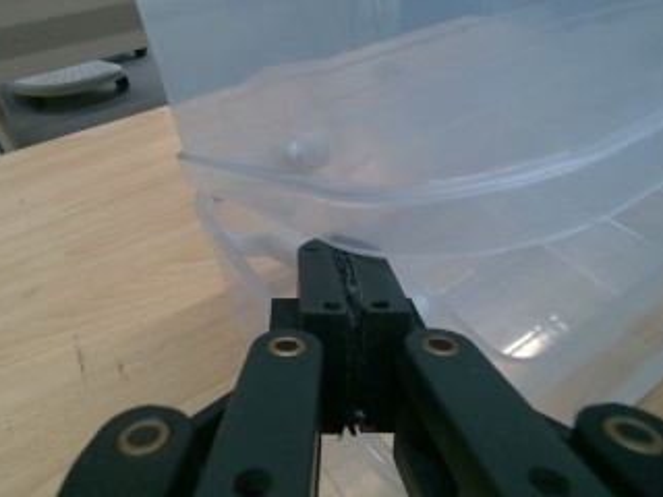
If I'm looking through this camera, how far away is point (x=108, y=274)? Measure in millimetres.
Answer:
309
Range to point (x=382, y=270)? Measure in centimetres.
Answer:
10.1
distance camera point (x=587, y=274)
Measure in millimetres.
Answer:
324
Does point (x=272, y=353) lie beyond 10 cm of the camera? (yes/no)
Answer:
no
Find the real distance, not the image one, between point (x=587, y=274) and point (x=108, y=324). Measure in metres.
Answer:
0.324
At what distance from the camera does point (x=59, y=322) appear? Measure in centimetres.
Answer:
27.9
